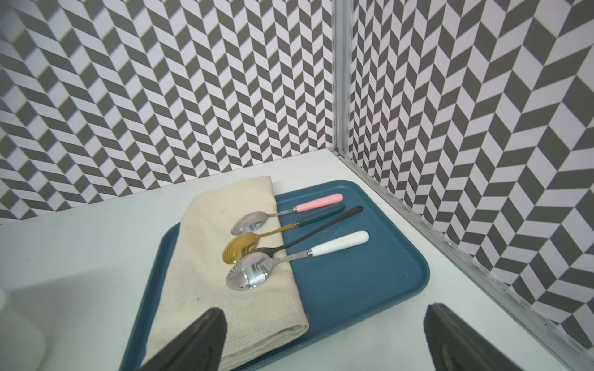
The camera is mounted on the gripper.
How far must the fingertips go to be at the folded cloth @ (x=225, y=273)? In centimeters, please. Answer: 18.4
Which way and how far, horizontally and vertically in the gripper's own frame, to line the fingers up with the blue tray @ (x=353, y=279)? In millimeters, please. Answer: right: 50; down: 110
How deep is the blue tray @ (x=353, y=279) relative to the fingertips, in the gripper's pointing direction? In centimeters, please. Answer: 11.8
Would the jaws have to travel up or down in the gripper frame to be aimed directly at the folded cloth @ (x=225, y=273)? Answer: down
